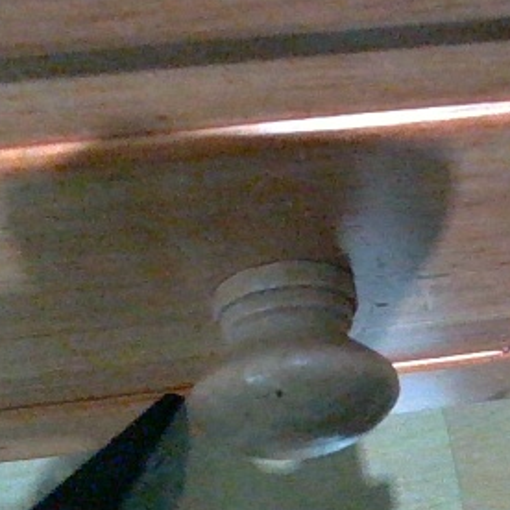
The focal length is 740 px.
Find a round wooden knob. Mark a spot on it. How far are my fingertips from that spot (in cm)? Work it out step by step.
Where the fingertips would meet: at (418, 426), depth ≈ 10.2 cm
Round wooden knob: at (296, 372), depth ≈ 7.9 cm
Ahead = object depth − fingertip depth = 7.9 − 10.2 = -2.3 cm
Right of the fingertips ≈ -1.5 cm
Down from the fingertips ≈ -1.0 cm
Total distance = √(ahead² + right² + down²) = √((-2.3)² + (-1.5)² + (-1.0)²) = 2.9 cm
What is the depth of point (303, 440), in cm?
8.6
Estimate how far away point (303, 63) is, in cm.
6.2
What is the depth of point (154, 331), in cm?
10.1
